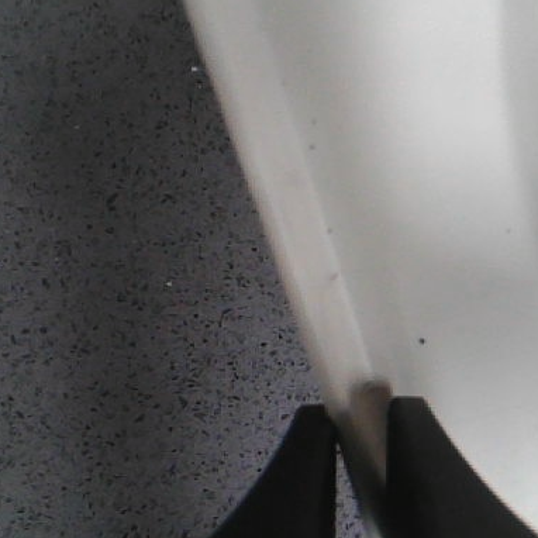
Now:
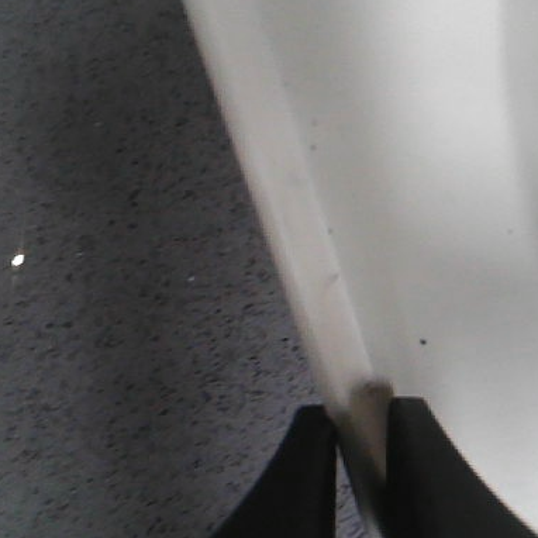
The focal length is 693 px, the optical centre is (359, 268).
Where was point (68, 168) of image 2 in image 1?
[45, 171]
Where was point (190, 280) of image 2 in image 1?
[168, 285]
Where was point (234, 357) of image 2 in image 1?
[212, 362]
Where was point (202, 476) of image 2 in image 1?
[178, 484]
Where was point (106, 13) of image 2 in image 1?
[86, 16]
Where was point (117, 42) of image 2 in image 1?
[97, 46]
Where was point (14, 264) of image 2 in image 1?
out of view
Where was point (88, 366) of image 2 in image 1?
[63, 372]
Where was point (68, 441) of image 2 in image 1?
[42, 448]
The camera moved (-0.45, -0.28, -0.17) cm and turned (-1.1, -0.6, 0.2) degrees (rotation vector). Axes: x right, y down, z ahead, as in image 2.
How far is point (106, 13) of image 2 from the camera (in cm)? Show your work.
Same point in image 1: (86, 16)
Lens distortion: small
With the camera's turn undone = (86, 16) rotated by (1.1, 0.6, -0.2) degrees = (92, 3)
Shift in x = 92 − 106 = -14 px
Pixels from centre = 92 − 359 = -267 px
Depth = (focal length × move right − pixels from centre × move ahead) / shift = (693 × (-0.45) − (-267) × (-0.17)) / (-14) = (-311.85 − 45.39) / (-14) = -357.24 / (-14) = 25.5 cm
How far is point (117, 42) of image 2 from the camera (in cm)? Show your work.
Same point in image 1: (97, 46)
Lens distortion: small
With the camera's turn undone = (97, 46) rotated by (1.1, 0.6, -0.2) degrees = (103, 33)
Shift in x = 103 − 117 = -14 px
Pixels from centre = 103 − 359 = -256 px
Depth = (focal length × move right − pixels from centre × move ahead) / shift = (693 × (-0.45) − (-256) × (-0.17)) / (-14) = (-311.85 − 43.52) / (-14) = -355.37 / (-14) = 25.4 cm
